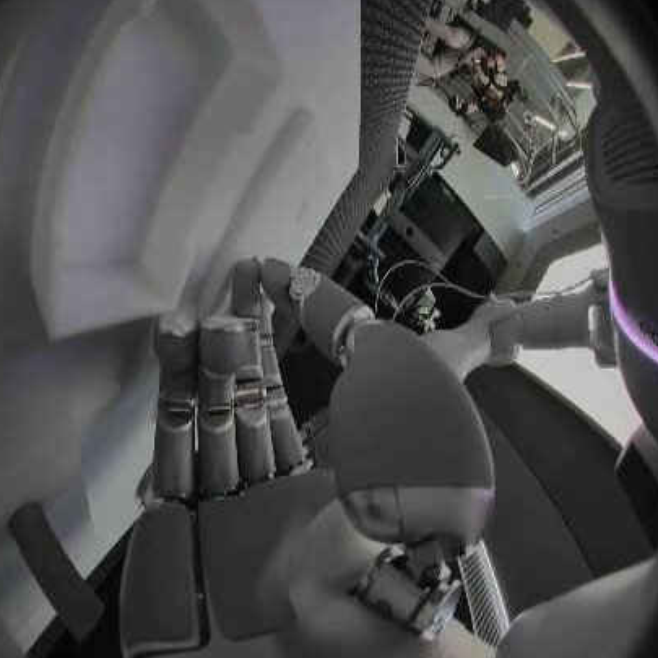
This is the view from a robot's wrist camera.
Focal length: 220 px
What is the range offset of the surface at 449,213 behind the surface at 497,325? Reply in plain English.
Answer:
That's about 56.9 cm.
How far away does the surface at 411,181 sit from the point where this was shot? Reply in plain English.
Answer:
Its depth is about 91.9 cm.
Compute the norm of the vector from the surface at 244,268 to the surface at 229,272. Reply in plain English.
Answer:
~0.9 cm
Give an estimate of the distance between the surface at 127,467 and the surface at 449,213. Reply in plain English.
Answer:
Roughly 124.5 cm.
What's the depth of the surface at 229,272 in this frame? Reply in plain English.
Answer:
About 11.4 cm.
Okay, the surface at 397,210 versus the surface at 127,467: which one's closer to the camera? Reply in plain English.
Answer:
The surface at 127,467.
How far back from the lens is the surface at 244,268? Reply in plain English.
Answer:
The camera is 11.6 cm from the surface at 244,268.
